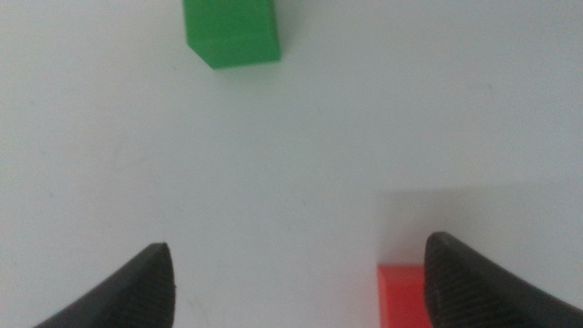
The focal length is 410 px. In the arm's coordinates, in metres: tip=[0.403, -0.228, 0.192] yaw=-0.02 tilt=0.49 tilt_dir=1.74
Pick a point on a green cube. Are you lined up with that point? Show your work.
Green cube: at (231, 27)
Spot straight below the gripper: (327, 230)
Gap right in the picture ≈ -0.050 m
Gap up in the picture ≈ 0.127 m
Picture right, in the arm's axes = (cos(yaw), sin(yaw)) = (cos(-0.02), sin(-0.02)) = (1.000, -0.020)
Picture up, in the arm's axes = (-sin(yaw), cos(yaw)) = (0.020, 1.000)
Move = gap right * picture right + gap up * picture up = -0.050 * (1.000, -0.020) + 0.127 * (0.020, 1.000) = (-0.047, 0.128) m
Goal = tip + move = (0.403, -0.228) + (-0.047, 0.128) = (0.356, -0.100) m
Length of the move = sqrt((-0.047)^2 + 0.128^2) = 0.136 m
Lined up (within 0.02 m)? 0.136 >= 0.02, so no
